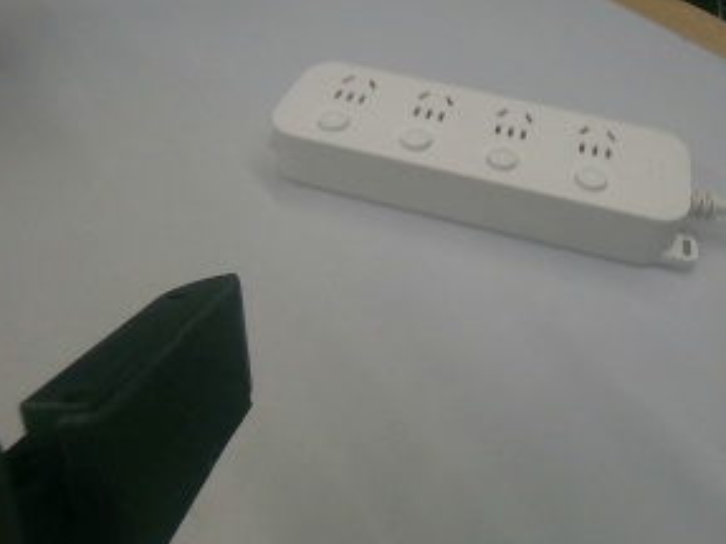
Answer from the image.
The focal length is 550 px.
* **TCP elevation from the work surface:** 4.2 inches.
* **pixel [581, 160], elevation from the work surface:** 1.3 inches.
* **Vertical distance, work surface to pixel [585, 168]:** 1.3 inches.
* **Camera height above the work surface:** 7.8 inches.
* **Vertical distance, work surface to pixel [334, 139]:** 1.3 inches.
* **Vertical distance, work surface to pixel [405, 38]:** 0.0 inches.
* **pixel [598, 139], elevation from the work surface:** 1.3 inches.
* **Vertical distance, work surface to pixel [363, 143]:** 1.2 inches.
